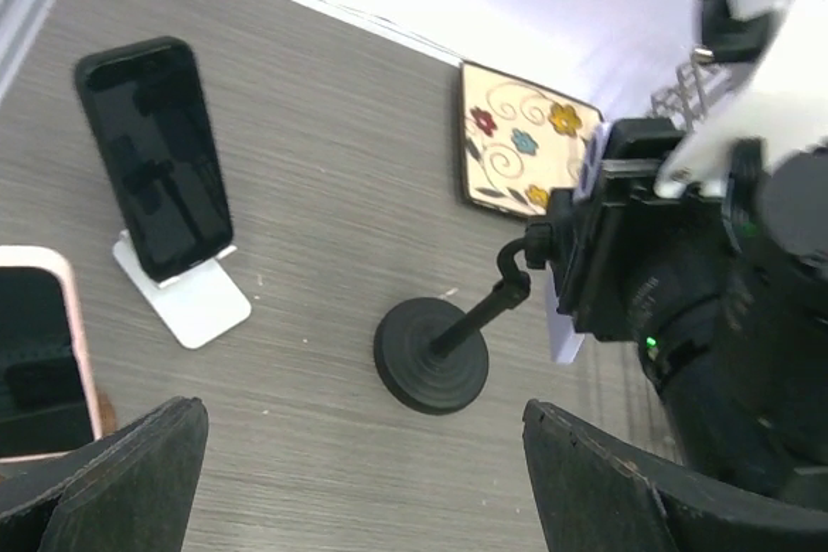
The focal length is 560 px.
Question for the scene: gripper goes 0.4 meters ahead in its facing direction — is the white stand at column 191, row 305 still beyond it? no
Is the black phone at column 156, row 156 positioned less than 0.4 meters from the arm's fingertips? yes
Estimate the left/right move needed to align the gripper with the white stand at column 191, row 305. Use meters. 0.144 meters to the left
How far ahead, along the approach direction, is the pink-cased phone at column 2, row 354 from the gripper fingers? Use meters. around 0.084 meters
